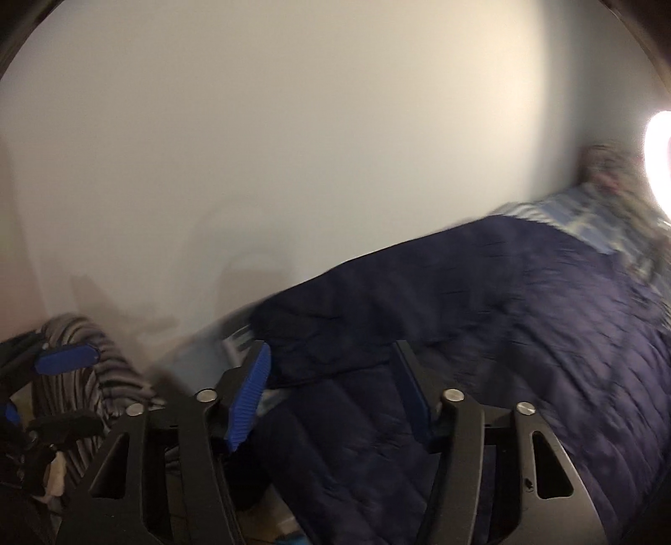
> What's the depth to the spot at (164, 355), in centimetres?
32.9 cm
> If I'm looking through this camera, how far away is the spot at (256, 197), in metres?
0.266 m
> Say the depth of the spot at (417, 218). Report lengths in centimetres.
39.6 cm
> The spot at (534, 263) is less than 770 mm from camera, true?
yes
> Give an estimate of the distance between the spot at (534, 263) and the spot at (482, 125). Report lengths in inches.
10.0 in
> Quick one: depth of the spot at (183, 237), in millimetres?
250 mm
